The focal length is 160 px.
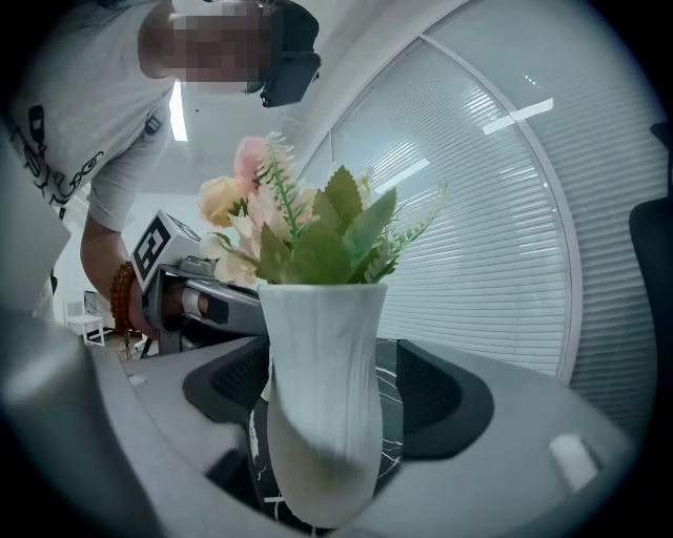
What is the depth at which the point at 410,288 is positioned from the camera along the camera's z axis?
0.626 meters

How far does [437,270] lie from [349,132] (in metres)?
1.222

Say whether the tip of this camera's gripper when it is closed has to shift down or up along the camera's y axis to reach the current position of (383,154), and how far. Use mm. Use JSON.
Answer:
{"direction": "up", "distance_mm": 671}

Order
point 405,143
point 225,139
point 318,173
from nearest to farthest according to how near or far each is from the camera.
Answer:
point 405,143
point 318,173
point 225,139

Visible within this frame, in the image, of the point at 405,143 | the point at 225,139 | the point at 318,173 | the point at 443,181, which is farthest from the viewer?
the point at 225,139

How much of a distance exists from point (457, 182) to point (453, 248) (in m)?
0.246

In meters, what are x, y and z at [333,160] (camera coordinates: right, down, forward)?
(-0.014, -0.910, 1.224)

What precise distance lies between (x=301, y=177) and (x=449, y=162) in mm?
1805

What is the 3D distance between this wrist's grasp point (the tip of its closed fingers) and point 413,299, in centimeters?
61.0

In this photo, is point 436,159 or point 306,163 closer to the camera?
point 436,159

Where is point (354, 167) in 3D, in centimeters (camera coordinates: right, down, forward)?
(13.2, -67.0, 98.0)

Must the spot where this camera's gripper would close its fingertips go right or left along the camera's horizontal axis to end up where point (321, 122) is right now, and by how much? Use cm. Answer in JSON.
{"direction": "left", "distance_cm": 16.1}

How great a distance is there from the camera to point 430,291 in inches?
21.66

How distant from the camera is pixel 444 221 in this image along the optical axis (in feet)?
1.670

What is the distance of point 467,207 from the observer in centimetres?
43.2

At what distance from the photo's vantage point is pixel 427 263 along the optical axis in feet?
1.860

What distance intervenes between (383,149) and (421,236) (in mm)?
571

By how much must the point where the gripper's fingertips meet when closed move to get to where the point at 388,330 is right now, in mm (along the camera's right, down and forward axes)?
(259, 257, 594)

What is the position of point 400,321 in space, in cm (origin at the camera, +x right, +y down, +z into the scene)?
(28.7, 24.8, 65.4)

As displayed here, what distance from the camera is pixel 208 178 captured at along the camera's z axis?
2472 mm

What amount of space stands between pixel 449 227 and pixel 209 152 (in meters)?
3.938

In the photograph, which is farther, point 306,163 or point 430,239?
point 306,163

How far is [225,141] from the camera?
210.8 centimetres

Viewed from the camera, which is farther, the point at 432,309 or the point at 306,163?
the point at 306,163

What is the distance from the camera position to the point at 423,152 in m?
0.560

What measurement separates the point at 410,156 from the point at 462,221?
0.406m

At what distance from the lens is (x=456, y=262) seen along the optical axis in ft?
1.544
